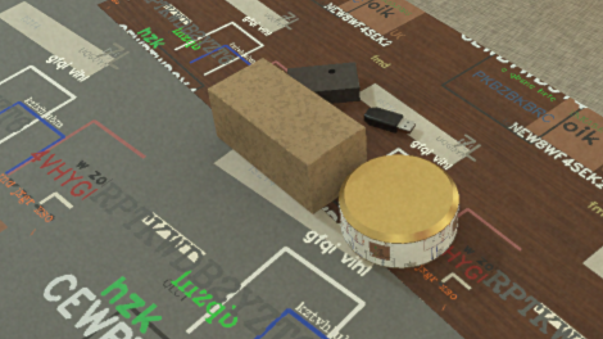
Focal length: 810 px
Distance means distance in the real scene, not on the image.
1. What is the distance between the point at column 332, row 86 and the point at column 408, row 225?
18 cm
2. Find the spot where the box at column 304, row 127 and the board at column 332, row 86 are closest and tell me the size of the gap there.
1 cm
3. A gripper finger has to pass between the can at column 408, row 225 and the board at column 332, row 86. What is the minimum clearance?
10 cm
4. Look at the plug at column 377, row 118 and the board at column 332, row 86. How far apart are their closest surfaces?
2 cm
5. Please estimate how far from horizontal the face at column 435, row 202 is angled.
0 degrees
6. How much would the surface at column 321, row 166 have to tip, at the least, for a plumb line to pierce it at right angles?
89 degrees
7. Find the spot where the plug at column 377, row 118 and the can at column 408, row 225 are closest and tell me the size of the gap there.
5 cm
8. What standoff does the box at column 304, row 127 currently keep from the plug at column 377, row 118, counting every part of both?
4 cm
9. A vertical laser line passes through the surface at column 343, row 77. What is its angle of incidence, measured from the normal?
0 degrees
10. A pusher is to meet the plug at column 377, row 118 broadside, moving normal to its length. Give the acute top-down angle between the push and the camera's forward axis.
30 degrees
